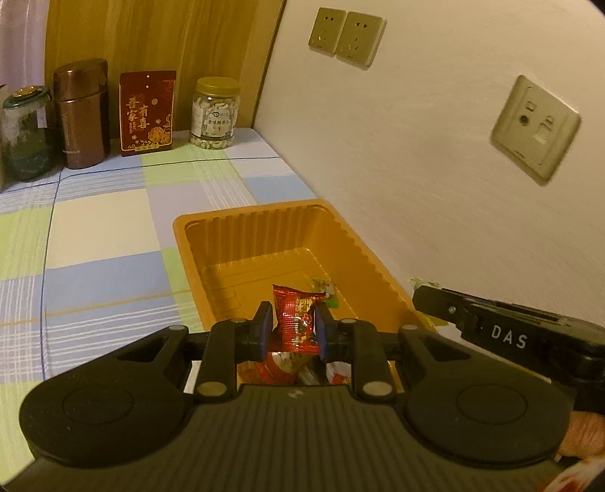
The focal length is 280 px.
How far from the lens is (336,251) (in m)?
0.367

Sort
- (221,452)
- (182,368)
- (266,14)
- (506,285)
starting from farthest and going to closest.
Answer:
(266,14)
(506,285)
(182,368)
(221,452)

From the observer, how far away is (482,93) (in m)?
0.233

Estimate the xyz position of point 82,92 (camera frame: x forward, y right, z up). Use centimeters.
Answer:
(32.6, -35.6, 24.7)

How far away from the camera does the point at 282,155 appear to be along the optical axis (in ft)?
1.965

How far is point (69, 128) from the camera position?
1.150ft

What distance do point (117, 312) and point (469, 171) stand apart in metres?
0.425

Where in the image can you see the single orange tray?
[264,242]

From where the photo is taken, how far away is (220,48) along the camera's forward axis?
1.605 feet

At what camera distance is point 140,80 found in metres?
0.378

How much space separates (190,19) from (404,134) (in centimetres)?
46.7

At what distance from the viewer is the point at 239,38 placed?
491 millimetres

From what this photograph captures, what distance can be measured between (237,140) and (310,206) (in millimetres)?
329

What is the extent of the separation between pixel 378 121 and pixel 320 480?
1.364 feet

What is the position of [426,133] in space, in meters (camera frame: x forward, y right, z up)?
(0.312, 0.167, 0.133)

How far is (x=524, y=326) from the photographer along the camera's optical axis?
0.288 feet

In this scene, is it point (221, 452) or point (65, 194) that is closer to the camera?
point (221, 452)
